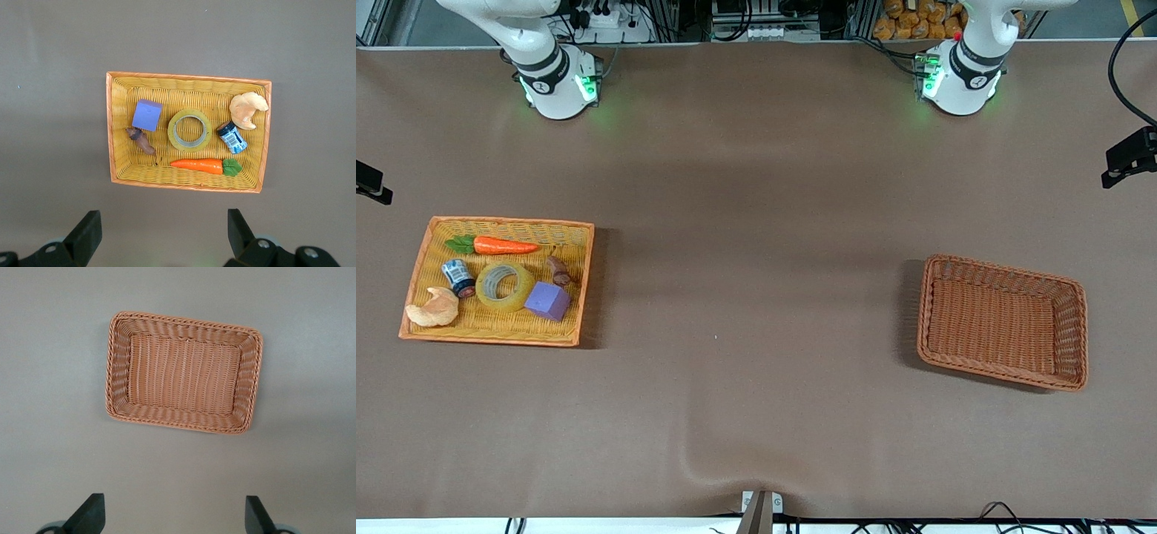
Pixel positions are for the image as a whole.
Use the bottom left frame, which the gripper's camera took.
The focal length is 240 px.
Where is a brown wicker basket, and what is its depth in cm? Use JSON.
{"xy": [183, 320], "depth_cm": 52.6}
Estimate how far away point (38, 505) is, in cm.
67.1
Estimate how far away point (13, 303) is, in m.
0.575
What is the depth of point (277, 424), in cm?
63.1
